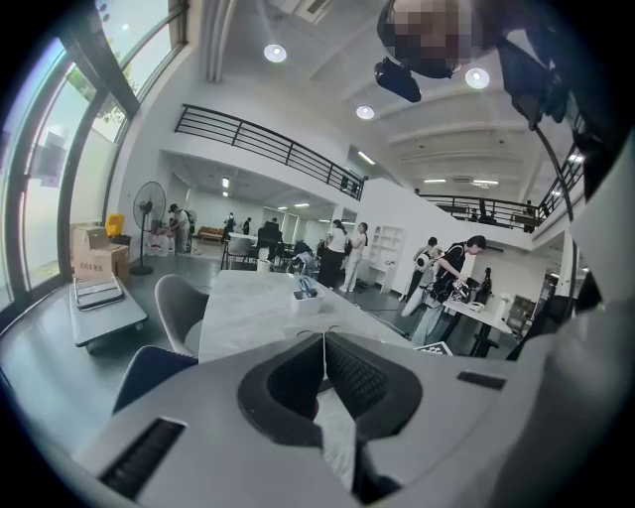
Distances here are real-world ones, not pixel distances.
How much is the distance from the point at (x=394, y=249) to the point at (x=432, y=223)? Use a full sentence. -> The estimated distance from the point at (x=432, y=223) to the point at (x=394, y=249) is 1.21 m.
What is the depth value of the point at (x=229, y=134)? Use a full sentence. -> Seen from the camera, the point at (x=229, y=134) lies at a depth of 2.72 m.
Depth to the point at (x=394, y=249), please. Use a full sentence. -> Measured from the camera, the point at (x=394, y=249) is 3.95 m away.
